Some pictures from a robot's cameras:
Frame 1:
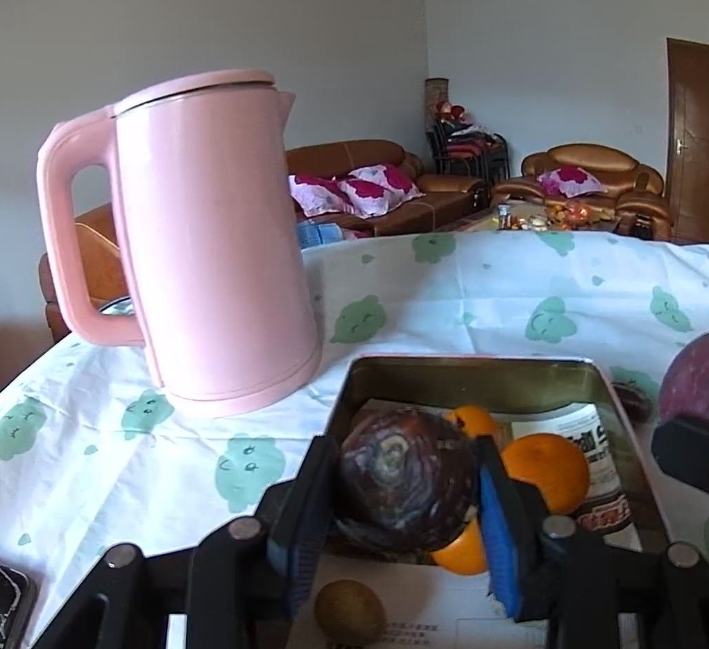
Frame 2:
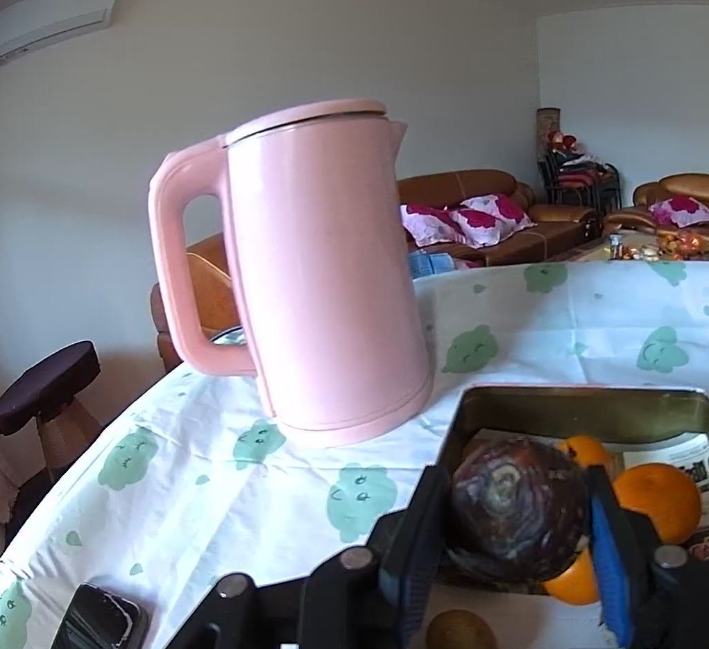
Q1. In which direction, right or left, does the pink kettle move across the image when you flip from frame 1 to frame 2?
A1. right

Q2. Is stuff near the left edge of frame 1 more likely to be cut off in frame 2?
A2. no

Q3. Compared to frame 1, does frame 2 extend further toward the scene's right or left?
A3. left

